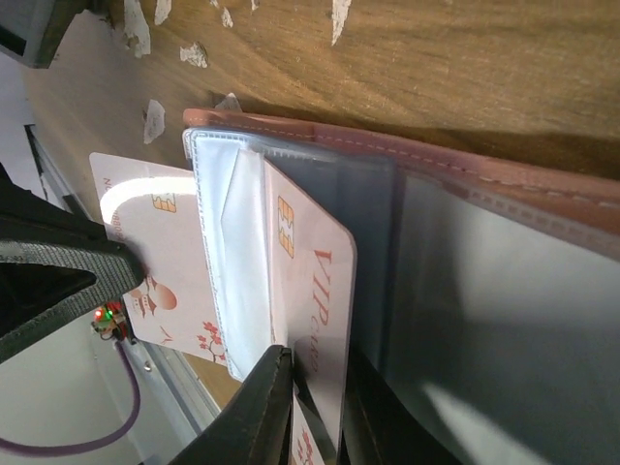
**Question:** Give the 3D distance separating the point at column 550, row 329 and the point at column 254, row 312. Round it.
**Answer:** 3 inches

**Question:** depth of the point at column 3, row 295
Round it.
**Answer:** 6 inches

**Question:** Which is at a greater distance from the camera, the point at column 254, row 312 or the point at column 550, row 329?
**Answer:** the point at column 254, row 312

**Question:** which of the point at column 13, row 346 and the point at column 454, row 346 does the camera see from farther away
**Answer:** the point at column 13, row 346

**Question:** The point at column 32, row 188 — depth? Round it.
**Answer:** 24 inches

